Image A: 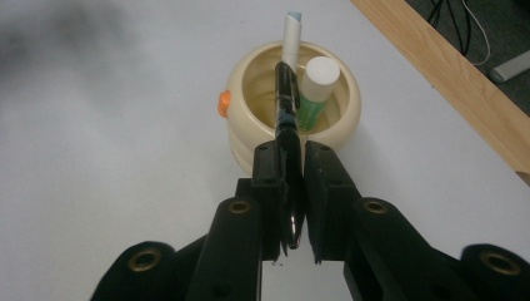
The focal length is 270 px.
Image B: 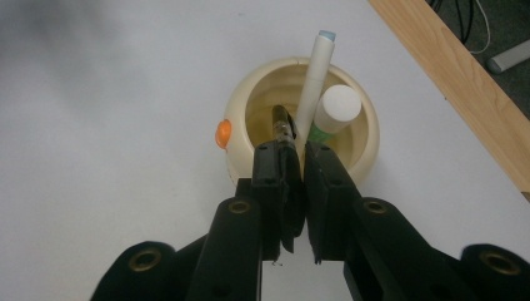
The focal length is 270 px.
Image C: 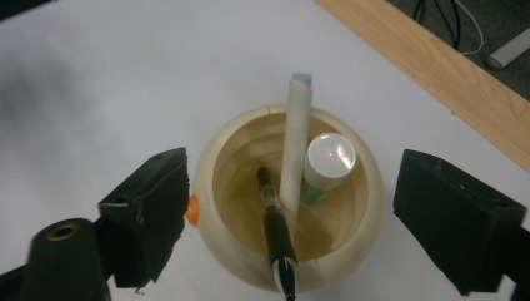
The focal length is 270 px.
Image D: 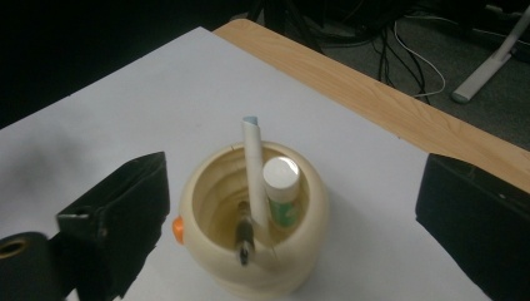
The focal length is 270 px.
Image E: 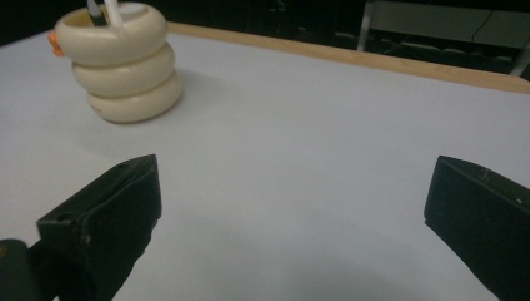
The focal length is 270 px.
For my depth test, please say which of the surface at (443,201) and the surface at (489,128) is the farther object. The surface at (489,128).
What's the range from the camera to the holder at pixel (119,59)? 244 mm.
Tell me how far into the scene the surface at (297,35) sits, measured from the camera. 2079 mm.
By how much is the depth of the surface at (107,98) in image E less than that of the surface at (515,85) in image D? 943 mm.
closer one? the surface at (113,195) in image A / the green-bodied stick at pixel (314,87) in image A The green-bodied stick at pixel (314,87) in image A.
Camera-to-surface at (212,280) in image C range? 206 mm.
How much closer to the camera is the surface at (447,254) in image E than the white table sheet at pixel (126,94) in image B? 85 mm.
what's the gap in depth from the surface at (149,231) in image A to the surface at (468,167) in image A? 41 mm.
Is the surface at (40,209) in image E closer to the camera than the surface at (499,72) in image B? Yep.
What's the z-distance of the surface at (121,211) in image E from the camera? 66 mm.
